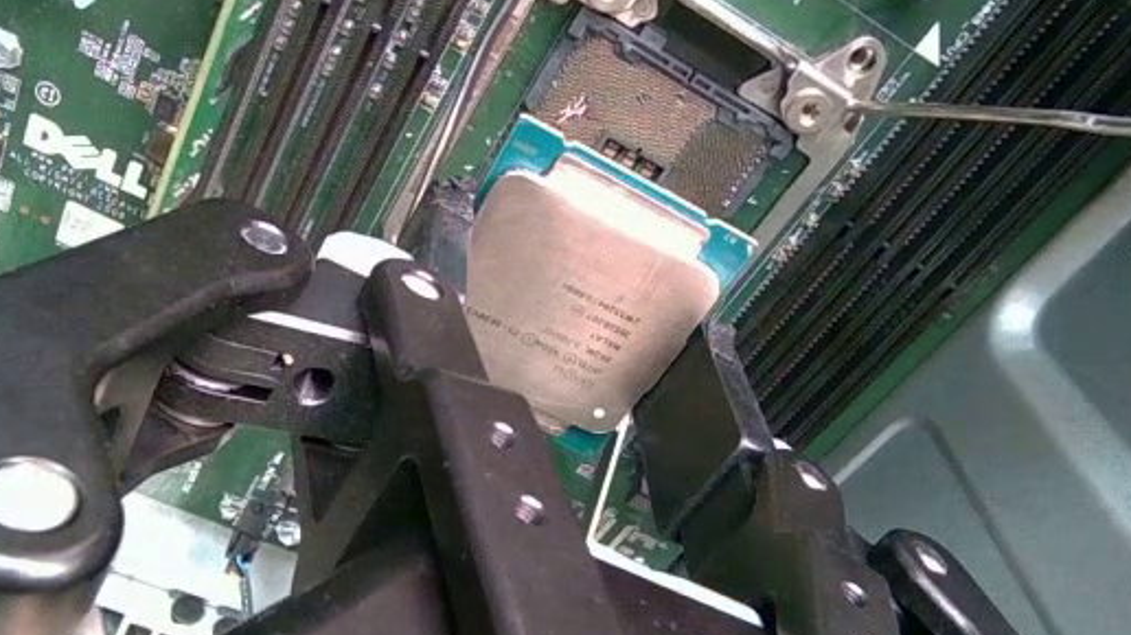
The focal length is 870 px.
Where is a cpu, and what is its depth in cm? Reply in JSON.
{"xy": [581, 294], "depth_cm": 14.4}
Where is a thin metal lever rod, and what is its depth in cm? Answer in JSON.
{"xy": [1037, 117], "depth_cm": 12.9}
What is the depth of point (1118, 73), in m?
0.17
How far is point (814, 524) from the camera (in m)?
0.11
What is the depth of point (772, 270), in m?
0.20
